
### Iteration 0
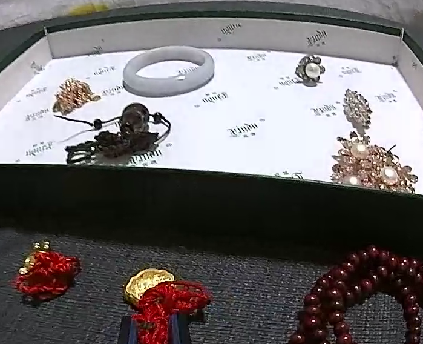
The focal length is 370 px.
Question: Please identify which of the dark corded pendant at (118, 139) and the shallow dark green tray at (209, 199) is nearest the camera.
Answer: The shallow dark green tray.

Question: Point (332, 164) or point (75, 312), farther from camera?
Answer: Point (332, 164).

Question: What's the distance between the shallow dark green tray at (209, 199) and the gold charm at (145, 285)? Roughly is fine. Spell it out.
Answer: Forty-one millimetres.


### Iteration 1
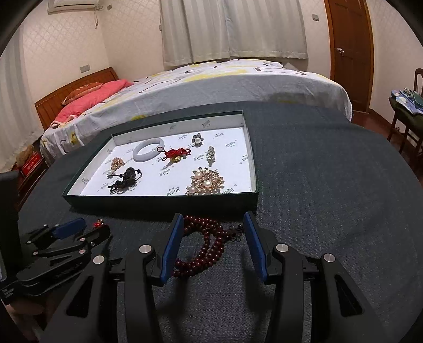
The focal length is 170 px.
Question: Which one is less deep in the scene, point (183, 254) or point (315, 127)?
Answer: Point (183, 254).


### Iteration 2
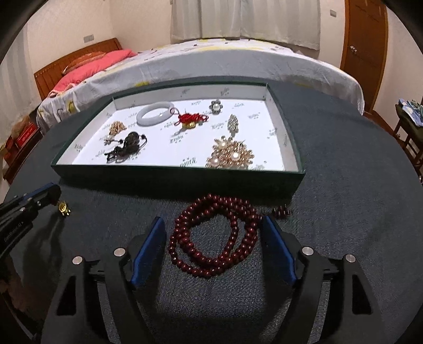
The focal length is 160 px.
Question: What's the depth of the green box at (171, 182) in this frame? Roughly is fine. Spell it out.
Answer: One hundred thirty-seven millimetres.

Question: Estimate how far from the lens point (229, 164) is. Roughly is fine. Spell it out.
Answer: One hundred fifty-six millimetres.

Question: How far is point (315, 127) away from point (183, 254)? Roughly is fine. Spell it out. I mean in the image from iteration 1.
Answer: Three hundred thirty millimetres.

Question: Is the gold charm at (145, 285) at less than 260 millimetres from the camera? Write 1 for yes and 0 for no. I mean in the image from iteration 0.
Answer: 1

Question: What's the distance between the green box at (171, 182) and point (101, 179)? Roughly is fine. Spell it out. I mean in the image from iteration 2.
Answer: Ninety-two millimetres.

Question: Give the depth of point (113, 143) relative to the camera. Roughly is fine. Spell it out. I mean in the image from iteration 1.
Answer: Three hundred sixty-nine millimetres.

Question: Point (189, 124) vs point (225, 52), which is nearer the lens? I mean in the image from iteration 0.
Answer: Point (189, 124).

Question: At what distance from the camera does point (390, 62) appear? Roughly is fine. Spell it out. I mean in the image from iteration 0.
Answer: Two hundred eighty-nine millimetres.

